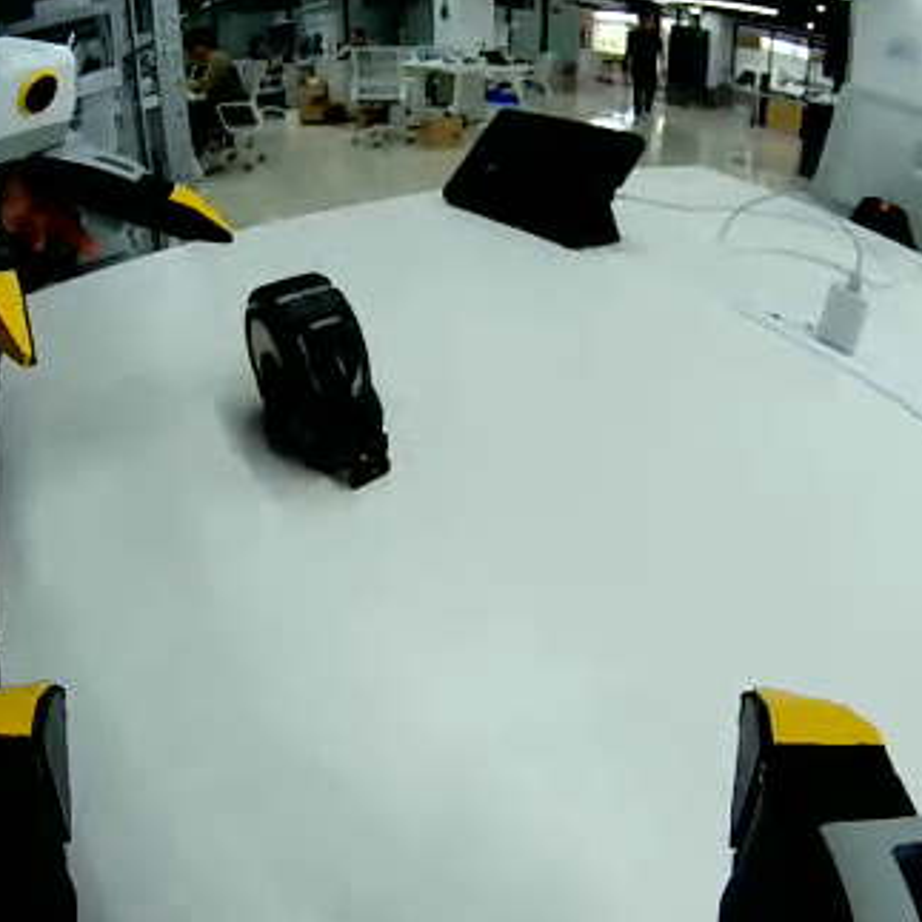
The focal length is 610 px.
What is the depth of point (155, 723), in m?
0.188
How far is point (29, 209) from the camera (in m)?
0.298
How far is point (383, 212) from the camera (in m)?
0.678
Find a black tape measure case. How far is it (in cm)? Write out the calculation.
Location: (304, 341)
Edges: (291, 276), (337, 477)
Apparent size = sqrt((337 - 291)^2 + (477 - 276)^2) = 206 px
Actual size ≈ 10.4 cm
Depth = focal length * actual size / apparent size = 610 * 10.4 / 206 = 30.8 cm
